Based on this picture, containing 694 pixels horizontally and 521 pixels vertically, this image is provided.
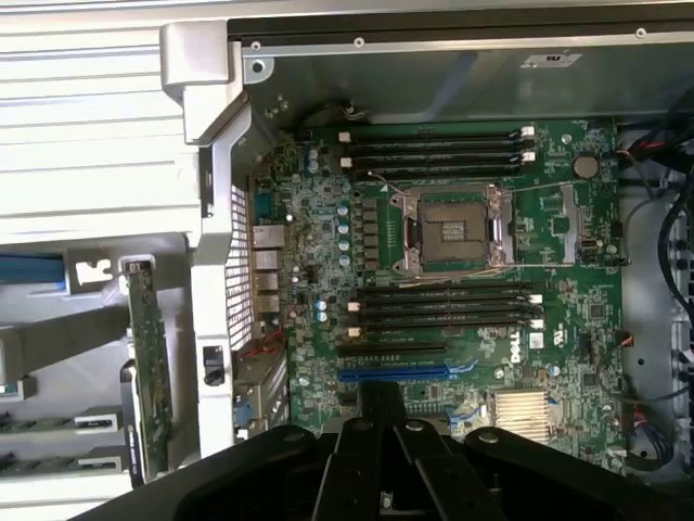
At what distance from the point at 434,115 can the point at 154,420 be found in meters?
0.317

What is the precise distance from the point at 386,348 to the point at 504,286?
0.364 ft

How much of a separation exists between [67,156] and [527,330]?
0.429m

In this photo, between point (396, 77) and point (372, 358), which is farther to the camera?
point (372, 358)

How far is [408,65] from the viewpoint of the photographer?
23.9 centimetres

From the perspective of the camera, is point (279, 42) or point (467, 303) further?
point (467, 303)

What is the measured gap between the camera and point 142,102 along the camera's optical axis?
0.376 meters

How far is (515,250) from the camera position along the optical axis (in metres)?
0.350

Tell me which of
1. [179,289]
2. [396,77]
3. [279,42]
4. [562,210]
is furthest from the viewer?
[179,289]

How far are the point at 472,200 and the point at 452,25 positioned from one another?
0.163 m

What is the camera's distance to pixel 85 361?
37.3cm

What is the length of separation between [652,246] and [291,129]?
314 mm

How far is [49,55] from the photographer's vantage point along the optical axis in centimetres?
37.5

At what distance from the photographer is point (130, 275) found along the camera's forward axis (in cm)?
30.1

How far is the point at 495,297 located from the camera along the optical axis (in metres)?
0.353

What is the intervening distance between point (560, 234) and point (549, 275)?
0.113ft

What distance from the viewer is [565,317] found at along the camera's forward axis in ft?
1.163

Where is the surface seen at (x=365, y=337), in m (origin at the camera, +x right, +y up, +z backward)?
(0.017, -0.060, -0.358)

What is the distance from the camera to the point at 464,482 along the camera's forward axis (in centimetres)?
8.0

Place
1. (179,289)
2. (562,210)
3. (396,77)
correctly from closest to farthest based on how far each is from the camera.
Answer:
1. (396,77)
2. (562,210)
3. (179,289)

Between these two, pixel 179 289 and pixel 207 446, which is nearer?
pixel 207 446

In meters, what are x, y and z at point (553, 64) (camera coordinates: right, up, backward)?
(0.122, 0.118, -0.248)

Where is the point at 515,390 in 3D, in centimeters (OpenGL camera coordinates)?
(14.3, -10.5, -35.7)
